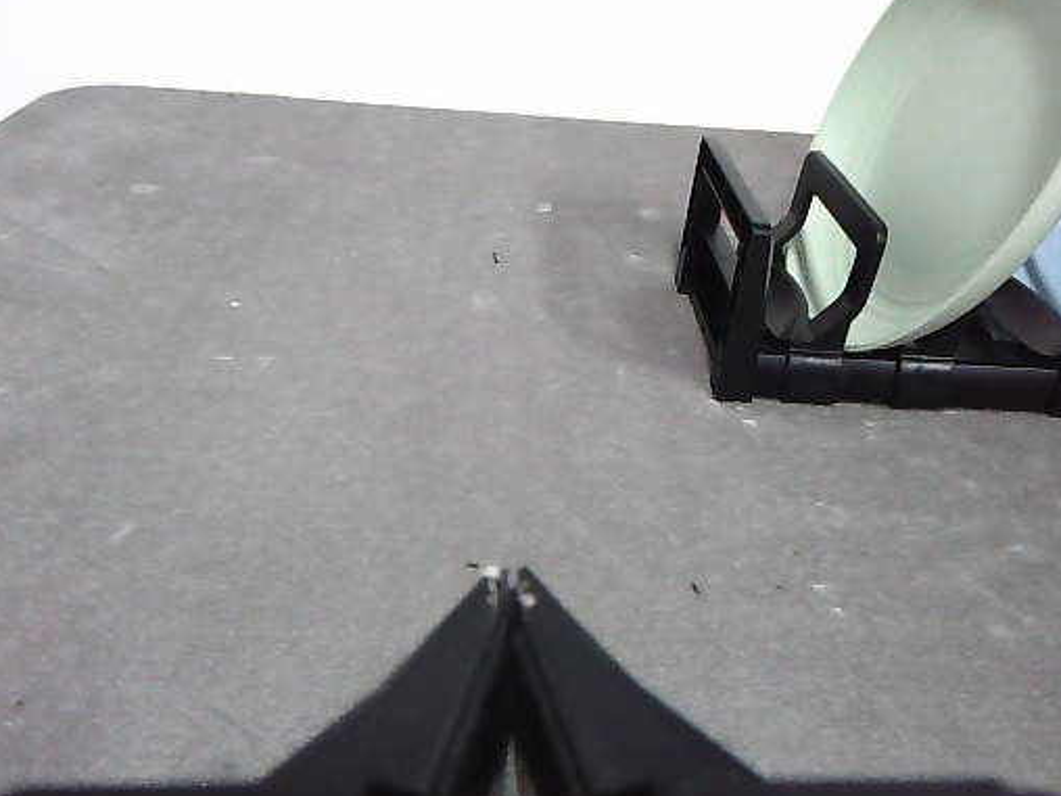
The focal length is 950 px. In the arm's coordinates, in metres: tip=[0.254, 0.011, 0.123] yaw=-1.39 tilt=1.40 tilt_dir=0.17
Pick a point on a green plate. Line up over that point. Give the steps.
Green plate: pixel (968, 126)
Going straight down, the gripper lands: below the picture
Gap right in the picture ≈ 0.202 m
Gap up in the picture ≈ 0.323 m
Picture right, in the arm's axes = (cos(yaw), sin(yaw)) = (cos(-1.39), sin(-1.39)) = (0.180, -0.984)
Picture up, in the arm's axes = (-sin(yaw), cos(yaw)) = (0.984, 0.180)
Move = gap right · picture right + gap up · picture up = 0.202 · (0.180, -0.984) + 0.323 · (0.984, 0.180) = (0.354, -0.141) m
Target = tip + move = (0.254, 0.011) + (0.354, -0.141) = (0.608, -0.130) m
Distance to move = √(0.354² + (-0.141)²) = 0.381 m
Lined up before moving (within 0.02 m)? 0.381 ≥ 0.02, so no
